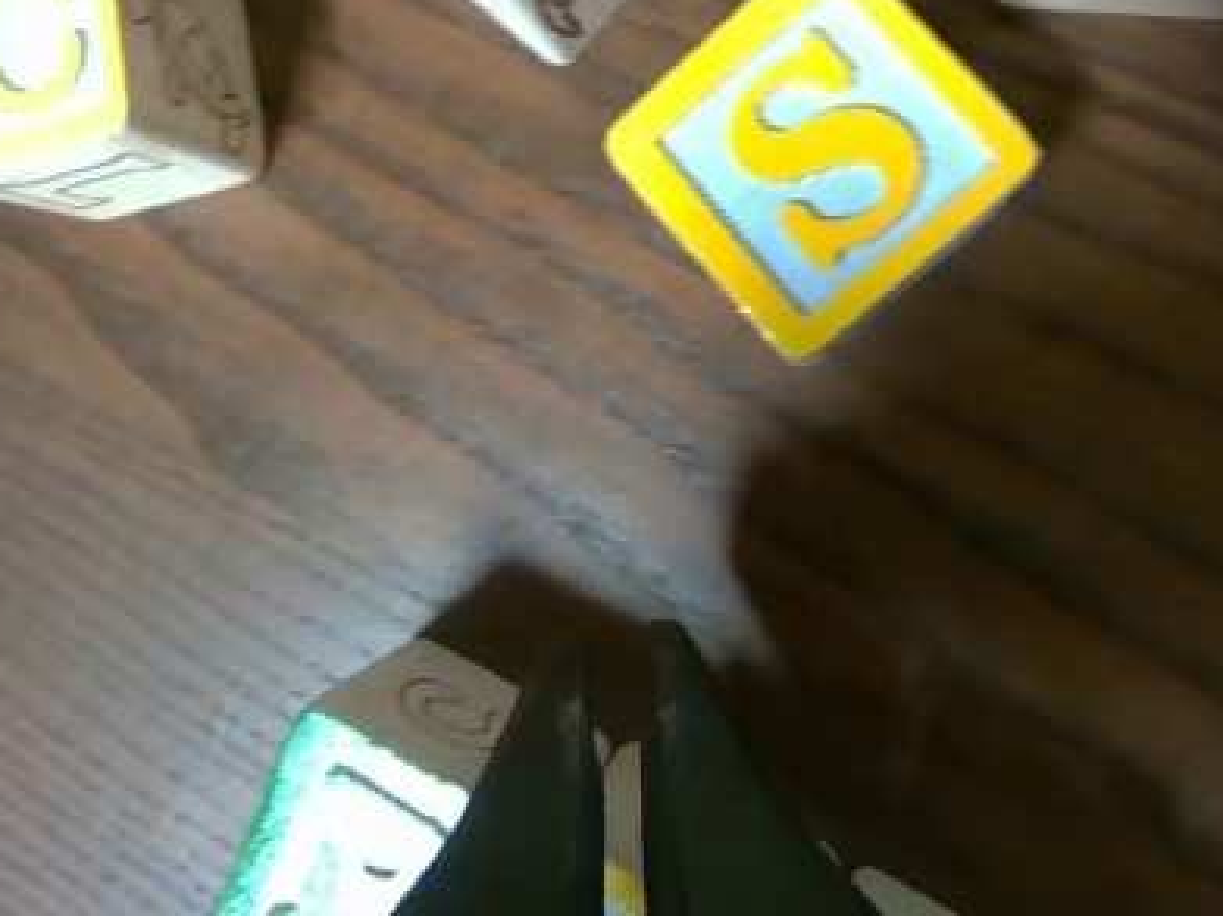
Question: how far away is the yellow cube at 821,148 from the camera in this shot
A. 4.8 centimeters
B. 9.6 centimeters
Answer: B

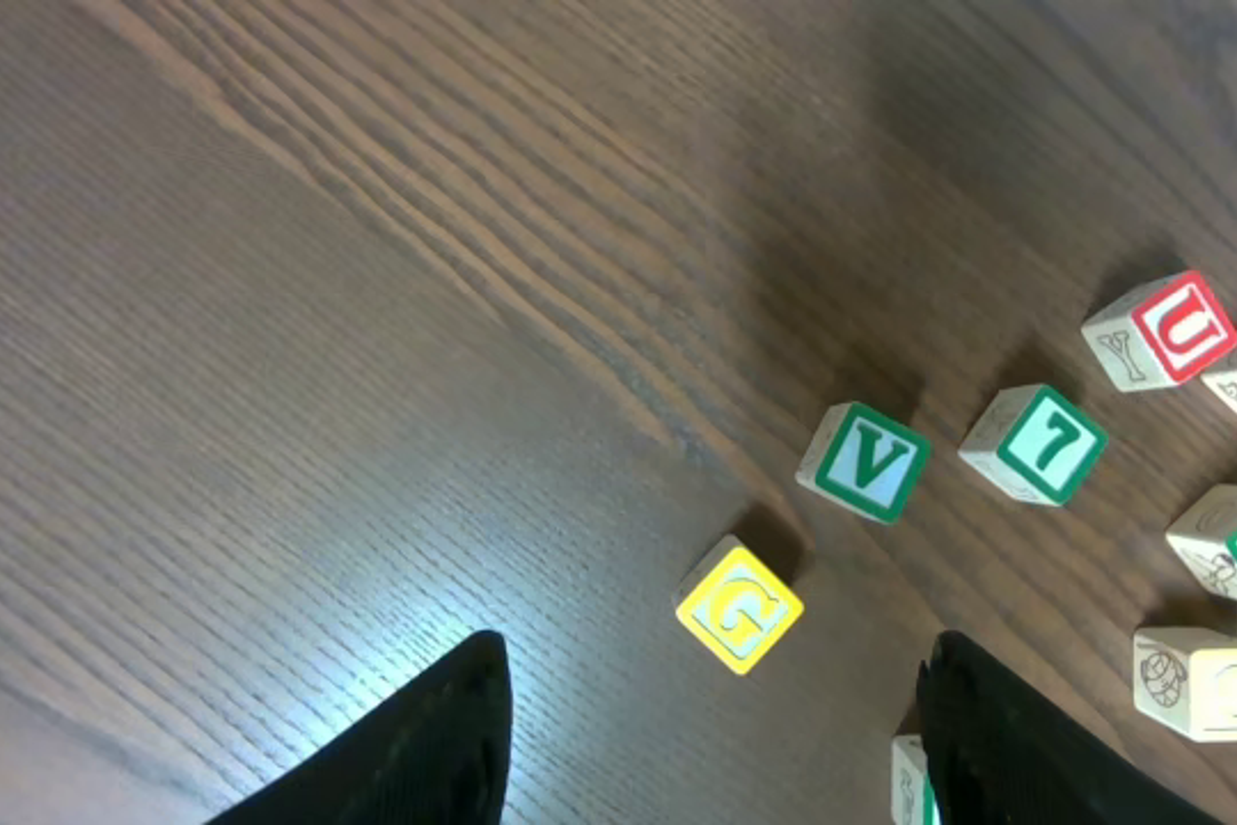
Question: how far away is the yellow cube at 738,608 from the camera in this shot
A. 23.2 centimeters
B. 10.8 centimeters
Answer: A

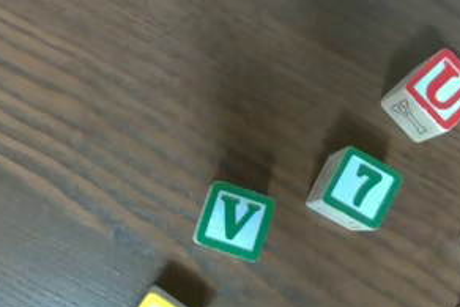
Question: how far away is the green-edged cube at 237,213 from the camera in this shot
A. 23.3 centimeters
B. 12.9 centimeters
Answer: A

